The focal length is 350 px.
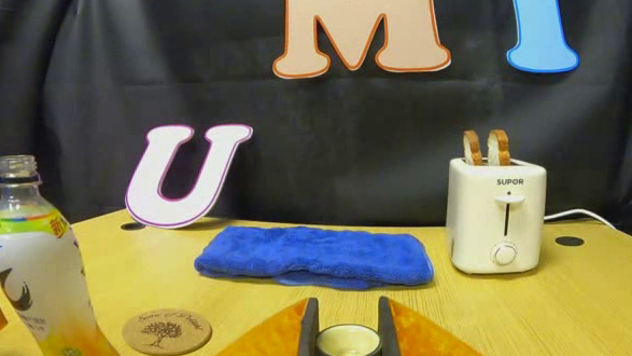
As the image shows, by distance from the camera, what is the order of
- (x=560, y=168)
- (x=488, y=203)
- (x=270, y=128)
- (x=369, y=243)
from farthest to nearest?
1. (x=270, y=128)
2. (x=560, y=168)
3. (x=369, y=243)
4. (x=488, y=203)

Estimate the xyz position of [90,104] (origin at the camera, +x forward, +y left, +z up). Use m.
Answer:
(0.793, 0.626, 0.211)

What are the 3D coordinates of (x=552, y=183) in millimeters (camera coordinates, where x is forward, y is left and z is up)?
(578, -468, -23)

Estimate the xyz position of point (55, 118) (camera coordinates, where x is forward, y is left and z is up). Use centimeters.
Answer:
(77.5, 75.4, 17.0)

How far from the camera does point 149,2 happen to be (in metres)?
0.746

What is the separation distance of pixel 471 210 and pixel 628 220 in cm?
47.5

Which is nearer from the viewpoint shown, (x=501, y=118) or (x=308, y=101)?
(x=501, y=118)

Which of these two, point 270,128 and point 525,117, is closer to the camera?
point 525,117

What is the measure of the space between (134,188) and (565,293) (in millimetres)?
874

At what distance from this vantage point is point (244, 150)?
0.755 metres

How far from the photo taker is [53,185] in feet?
2.629

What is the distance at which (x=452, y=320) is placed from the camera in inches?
12.65

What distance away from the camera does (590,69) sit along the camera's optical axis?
505 millimetres

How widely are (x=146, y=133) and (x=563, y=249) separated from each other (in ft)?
3.037

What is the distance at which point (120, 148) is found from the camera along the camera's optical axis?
81.1 cm

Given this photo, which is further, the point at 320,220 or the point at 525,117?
the point at 320,220

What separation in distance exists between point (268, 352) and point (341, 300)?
0.308m

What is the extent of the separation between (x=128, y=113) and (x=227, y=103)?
293 millimetres

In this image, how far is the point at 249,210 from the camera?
79.0 centimetres

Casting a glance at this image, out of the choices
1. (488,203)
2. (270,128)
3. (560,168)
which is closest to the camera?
(488,203)

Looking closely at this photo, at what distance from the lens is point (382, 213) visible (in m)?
0.710

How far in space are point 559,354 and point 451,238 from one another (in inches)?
11.00

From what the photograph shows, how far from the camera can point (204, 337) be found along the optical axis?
299mm
